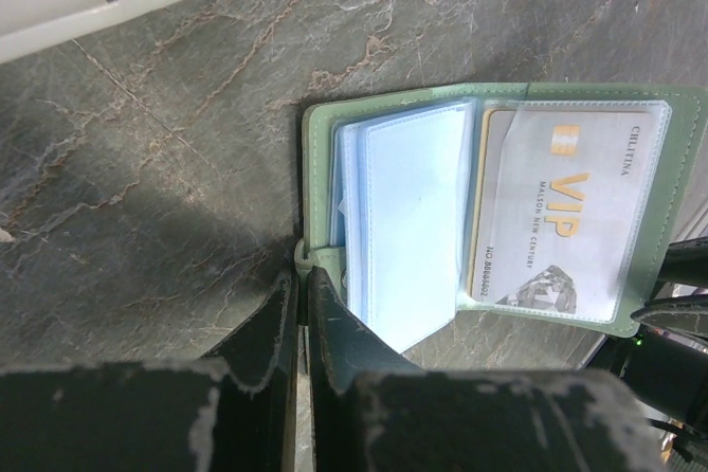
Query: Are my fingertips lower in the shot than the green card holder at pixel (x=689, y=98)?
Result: Yes.
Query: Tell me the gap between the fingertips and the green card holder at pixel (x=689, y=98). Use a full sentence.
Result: Distance from the claw tips to the green card holder is estimated at 13.7 centimeters.
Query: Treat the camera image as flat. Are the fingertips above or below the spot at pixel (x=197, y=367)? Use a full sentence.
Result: The fingertips appear above the spot at pixel (x=197, y=367) in the camera image.
